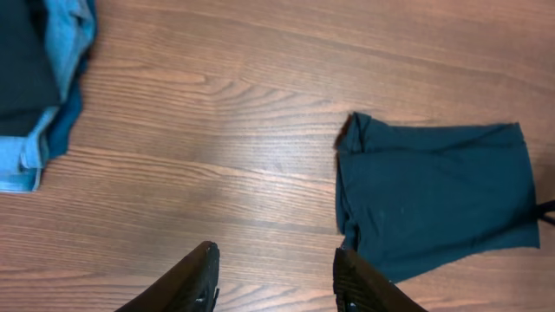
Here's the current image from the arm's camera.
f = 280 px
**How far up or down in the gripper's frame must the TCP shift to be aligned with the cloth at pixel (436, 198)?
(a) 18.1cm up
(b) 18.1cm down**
b

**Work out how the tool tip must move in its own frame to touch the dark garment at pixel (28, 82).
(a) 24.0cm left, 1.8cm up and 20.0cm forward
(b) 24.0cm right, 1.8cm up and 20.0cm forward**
a

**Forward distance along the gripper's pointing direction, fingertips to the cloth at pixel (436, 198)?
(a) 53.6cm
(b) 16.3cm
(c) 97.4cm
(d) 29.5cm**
d

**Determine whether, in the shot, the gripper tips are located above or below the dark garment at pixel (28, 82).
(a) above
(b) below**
b

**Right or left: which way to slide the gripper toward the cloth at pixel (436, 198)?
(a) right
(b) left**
a

